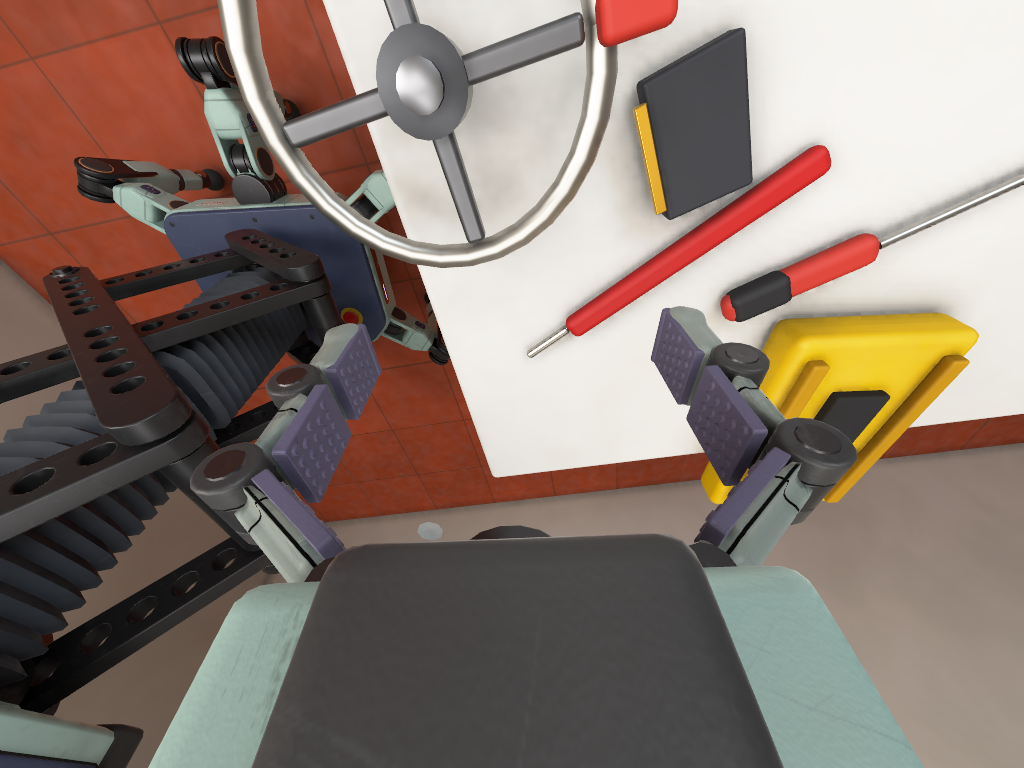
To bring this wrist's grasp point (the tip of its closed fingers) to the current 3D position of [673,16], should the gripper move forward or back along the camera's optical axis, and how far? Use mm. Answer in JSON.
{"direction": "forward", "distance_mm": 23}

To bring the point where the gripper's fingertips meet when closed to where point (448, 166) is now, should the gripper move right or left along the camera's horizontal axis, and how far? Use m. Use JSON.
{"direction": "left", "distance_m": 0.036}

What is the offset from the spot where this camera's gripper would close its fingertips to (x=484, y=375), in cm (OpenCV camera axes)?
(-3.0, 0.8, 25.2)

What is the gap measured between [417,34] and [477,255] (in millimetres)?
107

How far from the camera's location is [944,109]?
0.249 m

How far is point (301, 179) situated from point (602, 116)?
6.77 inches

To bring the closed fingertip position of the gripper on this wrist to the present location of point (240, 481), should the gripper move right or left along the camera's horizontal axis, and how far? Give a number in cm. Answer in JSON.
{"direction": "left", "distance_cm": 6.0}

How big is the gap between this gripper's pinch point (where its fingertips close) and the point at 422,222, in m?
0.202

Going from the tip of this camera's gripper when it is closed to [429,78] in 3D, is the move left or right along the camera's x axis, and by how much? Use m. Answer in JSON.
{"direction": "left", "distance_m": 0.038}

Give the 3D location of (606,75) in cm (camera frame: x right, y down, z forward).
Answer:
(4.7, -15.4, 18.3)

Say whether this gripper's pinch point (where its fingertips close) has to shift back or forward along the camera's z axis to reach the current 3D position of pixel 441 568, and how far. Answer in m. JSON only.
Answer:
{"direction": "back", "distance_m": 0.110}

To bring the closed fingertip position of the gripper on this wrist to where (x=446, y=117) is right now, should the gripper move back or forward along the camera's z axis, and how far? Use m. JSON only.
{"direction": "forward", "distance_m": 0.045}

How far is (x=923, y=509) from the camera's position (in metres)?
1.461

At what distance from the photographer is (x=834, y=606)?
1278 mm

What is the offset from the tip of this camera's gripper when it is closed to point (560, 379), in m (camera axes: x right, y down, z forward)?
(0.052, 0.012, 0.257)

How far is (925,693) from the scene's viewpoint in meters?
1.084

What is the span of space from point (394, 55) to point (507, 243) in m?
0.104

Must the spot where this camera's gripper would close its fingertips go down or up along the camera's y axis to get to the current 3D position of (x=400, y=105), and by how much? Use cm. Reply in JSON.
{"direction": "up", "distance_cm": 12.1}

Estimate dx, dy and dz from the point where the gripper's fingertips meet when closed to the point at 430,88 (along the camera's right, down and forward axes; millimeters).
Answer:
(-38, -120, 31)

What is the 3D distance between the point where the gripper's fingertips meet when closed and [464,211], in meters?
0.121
